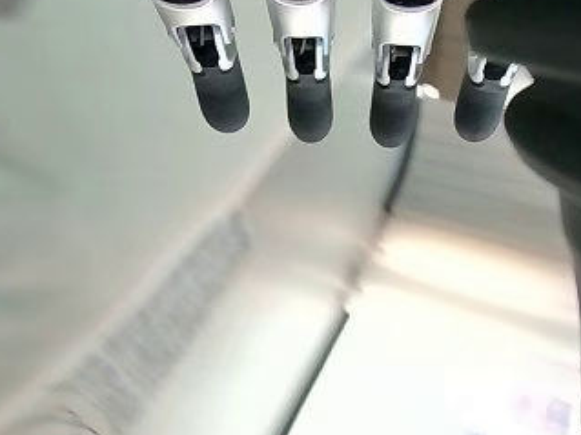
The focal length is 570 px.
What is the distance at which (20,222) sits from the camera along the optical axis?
41.6 cm

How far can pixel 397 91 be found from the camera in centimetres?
17.6

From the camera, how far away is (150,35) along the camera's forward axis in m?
0.39

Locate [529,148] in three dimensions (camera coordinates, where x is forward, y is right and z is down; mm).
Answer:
(70, 30, -9)

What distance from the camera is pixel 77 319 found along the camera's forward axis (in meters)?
0.50

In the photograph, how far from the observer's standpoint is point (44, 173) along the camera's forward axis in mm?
401

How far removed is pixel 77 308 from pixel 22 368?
0.255 ft

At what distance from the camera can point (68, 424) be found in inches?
41.55

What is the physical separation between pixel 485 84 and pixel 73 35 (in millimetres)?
286

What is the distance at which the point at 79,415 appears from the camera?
3.532 feet

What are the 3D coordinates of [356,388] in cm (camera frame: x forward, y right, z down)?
(212.4, 25.1, 65.6)

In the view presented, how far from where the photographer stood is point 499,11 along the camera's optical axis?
2.48 inches

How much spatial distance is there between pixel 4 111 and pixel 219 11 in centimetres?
28.3

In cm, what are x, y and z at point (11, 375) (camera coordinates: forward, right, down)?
(51.0, -23.9, 13.8)

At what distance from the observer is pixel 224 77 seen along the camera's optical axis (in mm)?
154
